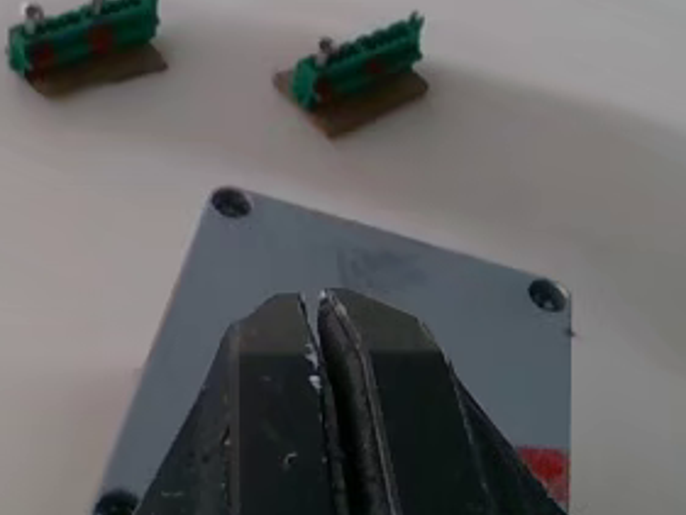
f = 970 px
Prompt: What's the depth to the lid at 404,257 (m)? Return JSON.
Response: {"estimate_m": 0.187}

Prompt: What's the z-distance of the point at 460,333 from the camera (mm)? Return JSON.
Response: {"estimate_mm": 177}

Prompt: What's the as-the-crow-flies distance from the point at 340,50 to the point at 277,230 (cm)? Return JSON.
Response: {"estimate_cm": 12.1}

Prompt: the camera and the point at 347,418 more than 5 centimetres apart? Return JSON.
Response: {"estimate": true}

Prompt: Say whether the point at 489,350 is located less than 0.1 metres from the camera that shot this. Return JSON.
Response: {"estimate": false}

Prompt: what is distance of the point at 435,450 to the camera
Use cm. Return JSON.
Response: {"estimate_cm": 7.0}

